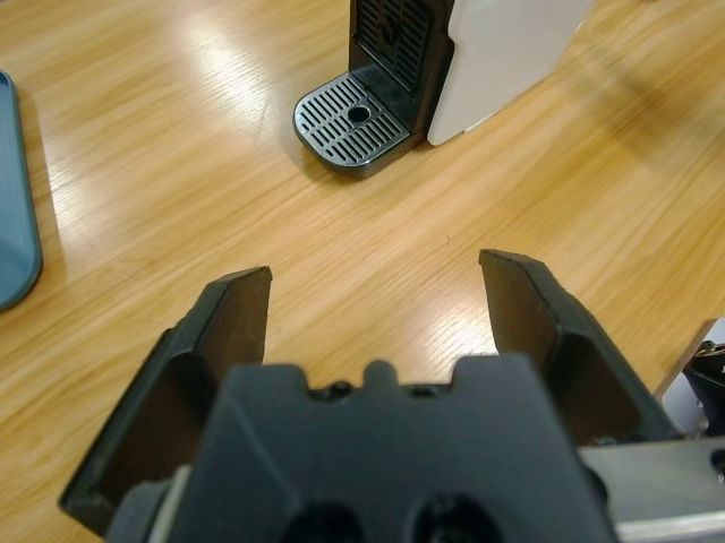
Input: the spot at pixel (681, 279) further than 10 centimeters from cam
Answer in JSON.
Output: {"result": true}
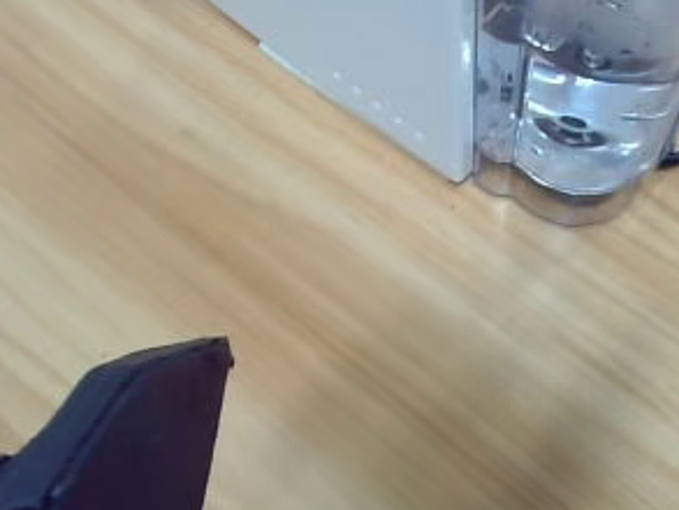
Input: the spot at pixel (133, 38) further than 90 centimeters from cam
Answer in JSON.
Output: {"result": false}
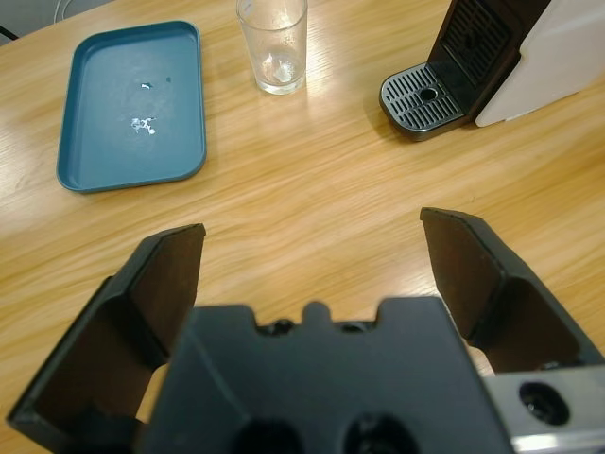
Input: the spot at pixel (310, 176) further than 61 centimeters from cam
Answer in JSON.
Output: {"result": false}
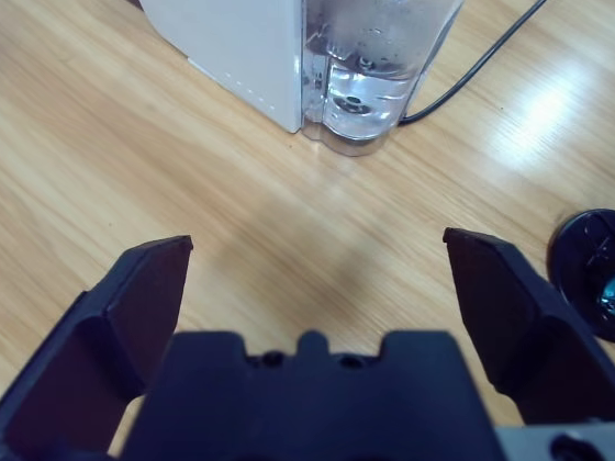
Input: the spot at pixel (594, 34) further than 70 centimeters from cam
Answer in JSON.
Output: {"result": false}
